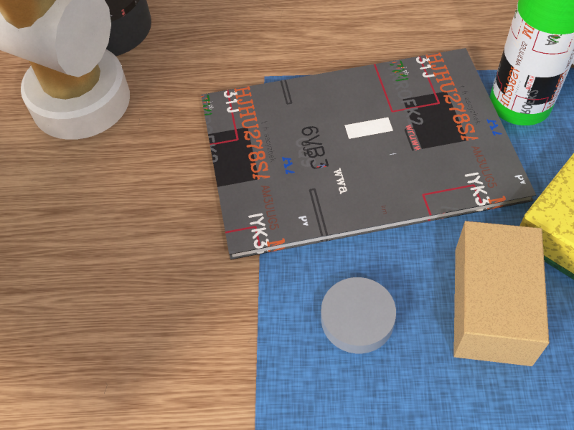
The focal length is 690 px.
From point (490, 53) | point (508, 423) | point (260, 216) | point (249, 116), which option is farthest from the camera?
point (490, 53)

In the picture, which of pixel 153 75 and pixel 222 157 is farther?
pixel 153 75

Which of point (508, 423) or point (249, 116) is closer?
point (508, 423)

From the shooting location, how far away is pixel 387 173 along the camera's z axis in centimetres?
55.6

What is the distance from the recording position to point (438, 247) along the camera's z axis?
528 mm

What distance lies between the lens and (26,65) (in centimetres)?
65.4

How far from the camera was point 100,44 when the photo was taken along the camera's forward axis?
55.6 cm

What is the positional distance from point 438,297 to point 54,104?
0.348m

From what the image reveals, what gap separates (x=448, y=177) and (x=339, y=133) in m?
0.098

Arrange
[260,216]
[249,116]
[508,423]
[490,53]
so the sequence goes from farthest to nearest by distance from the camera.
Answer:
[490,53]
[249,116]
[260,216]
[508,423]

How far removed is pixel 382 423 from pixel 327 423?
0.037 meters

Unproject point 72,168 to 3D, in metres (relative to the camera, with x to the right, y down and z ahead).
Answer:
(-0.182, -0.039, 0.585)

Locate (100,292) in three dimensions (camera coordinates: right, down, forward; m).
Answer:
(-0.141, 0.059, 0.521)

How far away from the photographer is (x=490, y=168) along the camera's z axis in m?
0.554

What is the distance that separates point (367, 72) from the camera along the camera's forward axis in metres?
0.616

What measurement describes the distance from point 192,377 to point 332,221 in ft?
0.515

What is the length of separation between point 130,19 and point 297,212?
25.3 centimetres

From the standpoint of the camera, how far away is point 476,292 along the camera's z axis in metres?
0.459

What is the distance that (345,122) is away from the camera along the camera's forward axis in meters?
0.586

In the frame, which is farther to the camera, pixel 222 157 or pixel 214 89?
pixel 214 89

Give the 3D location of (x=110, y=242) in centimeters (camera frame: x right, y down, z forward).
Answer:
(-13.9, 2.2, 54.4)

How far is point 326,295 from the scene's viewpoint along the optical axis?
0.493 metres

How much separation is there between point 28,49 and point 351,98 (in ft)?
0.866
